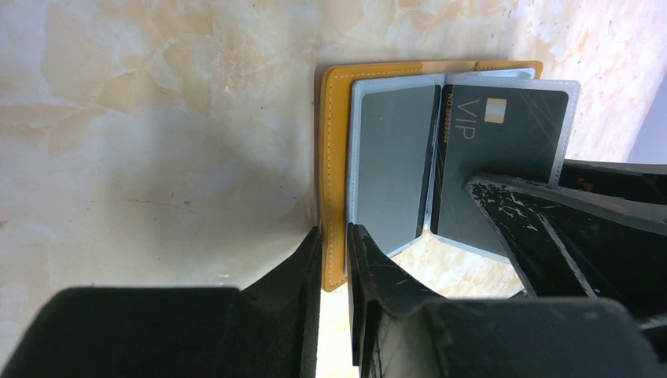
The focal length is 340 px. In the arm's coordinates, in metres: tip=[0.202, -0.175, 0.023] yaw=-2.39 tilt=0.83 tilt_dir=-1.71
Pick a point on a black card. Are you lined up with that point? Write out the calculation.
Black card: at (501, 126)
Spot straight below the gripper: (331, 228)
Error right in the picture ≈ 0.074 m
Error up in the picture ≈ 0.041 m
Picture right, in the arm's axes = (cos(yaw), sin(yaw)) = (cos(-2.39), sin(-2.39)) = (-0.731, -0.683)
Picture up, in the arm's axes = (-sin(yaw), cos(yaw)) = (0.683, -0.731)
Move = error right · picture right + error up · picture up = 0.074 · (-0.731, -0.683) + 0.041 · (0.683, -0.731) = (-0.026, -0.081) m
Goal = tip + move = (0.202, -0.175) + (-0.026, -0.081) = (0.176, -0.256) m
Distance to move = √((-0.026)² + (-0.081)²) = 0.085 m
Lined up (within 0.02 m)? 0.085 ≥ 0.02, so no
